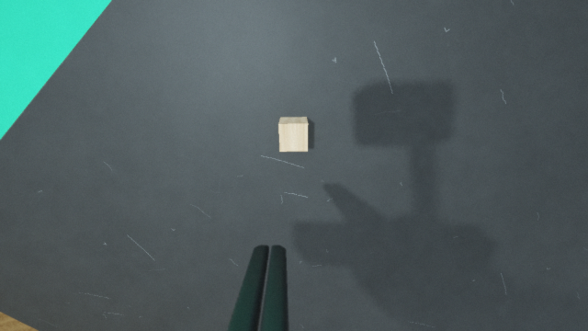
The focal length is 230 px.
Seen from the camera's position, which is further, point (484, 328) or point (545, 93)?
point (484, 328)

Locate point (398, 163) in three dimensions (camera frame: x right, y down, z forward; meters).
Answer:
(0.107, -0.002, 0.236)

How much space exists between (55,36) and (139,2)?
106.0 cm

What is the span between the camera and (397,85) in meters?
0.204

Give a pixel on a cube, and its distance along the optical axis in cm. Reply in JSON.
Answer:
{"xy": [293, 133], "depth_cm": 19.7}

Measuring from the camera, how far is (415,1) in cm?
17.8

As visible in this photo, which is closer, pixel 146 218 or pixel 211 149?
pixel 211 149

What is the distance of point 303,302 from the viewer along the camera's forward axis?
1.071ft

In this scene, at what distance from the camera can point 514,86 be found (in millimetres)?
204

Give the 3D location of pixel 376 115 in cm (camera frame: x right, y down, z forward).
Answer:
(7.7, -4.7, 21.5)

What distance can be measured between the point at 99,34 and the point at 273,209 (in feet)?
0.722

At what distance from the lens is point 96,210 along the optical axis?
0.261 metres

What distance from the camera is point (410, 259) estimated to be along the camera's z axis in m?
0.291

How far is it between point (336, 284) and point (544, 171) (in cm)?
26.6

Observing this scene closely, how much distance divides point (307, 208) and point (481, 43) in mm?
217

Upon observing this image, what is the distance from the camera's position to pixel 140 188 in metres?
0.249

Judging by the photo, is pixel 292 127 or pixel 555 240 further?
pixel 555 240

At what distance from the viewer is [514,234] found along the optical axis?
0.274m
